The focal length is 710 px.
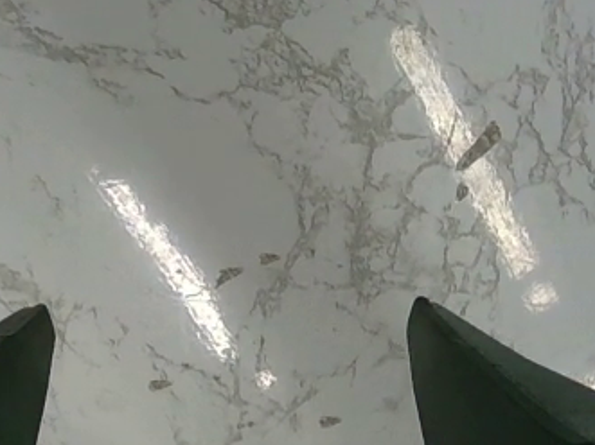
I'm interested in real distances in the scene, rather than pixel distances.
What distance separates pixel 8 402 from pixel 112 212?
192 millimetres

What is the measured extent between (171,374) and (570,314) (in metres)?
0.195

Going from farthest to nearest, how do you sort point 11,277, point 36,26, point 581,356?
point 581,356, point 11,277, point 36,26

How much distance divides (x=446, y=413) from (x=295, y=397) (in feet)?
0.729

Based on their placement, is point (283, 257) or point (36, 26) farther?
point (283, 257)

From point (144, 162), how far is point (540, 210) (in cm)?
18.2

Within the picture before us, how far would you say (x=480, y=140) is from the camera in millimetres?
322

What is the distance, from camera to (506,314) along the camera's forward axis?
0.347m

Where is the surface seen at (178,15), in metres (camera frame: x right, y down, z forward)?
(-0.049, -0.085, 0.286)

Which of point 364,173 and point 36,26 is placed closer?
point 36,26

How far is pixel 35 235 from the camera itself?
11.77 inches

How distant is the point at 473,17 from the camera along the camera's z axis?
0.307 metres

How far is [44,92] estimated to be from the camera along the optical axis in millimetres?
284

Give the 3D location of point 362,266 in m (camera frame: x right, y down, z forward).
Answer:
(0.029, 0.020, 0.328)

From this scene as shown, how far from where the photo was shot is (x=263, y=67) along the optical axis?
0.975 feet

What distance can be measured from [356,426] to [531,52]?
19.2 centimetres

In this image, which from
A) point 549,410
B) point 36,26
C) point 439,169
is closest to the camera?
point 549,410

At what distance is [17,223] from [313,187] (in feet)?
0.428

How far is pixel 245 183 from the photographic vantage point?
1.013 ft

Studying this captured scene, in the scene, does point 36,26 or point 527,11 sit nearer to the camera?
point 36,26

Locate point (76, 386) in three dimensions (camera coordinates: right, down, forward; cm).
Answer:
(-10.3, 7.7, 32.0)

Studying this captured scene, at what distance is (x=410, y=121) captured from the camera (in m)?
0.314

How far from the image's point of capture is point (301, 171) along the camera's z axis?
1.023 feet
